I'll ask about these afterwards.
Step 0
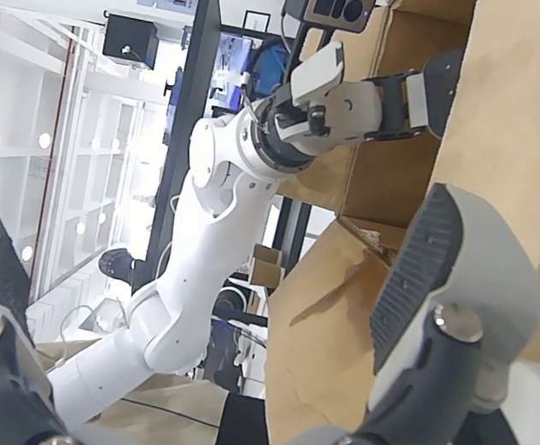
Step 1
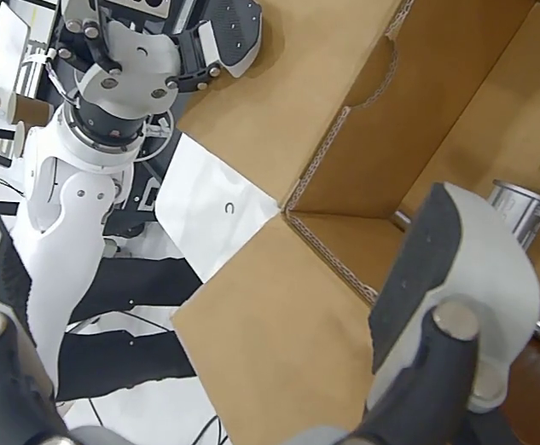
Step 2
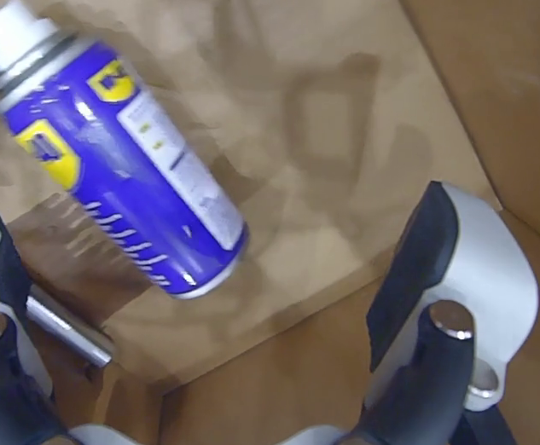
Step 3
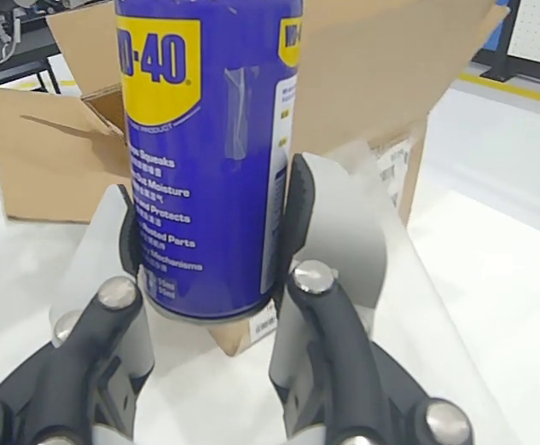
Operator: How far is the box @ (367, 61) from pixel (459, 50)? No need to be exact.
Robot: 4 inches
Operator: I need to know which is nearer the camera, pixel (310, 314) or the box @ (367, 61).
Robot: Pixel (310, 314)
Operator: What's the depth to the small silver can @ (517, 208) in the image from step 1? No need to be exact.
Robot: 12 inches
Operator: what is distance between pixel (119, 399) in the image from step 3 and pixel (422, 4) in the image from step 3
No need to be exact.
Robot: 10 inches
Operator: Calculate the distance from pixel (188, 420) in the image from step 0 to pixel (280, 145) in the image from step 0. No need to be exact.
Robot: 31 inches
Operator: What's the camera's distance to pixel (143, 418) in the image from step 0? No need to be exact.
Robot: 36 inches
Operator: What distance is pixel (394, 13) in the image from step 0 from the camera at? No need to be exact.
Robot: 16 inches
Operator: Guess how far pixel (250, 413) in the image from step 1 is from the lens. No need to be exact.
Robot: 10 inches
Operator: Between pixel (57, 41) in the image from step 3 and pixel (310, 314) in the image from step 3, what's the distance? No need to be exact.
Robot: 20 inches
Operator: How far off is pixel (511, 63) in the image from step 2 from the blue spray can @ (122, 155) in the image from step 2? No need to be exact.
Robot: 5 inches
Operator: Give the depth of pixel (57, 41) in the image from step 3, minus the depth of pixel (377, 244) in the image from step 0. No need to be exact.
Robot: 4 inches
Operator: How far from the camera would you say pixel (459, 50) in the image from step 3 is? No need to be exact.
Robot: 12 inches
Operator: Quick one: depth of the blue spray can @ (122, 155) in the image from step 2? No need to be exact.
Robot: 5 inches
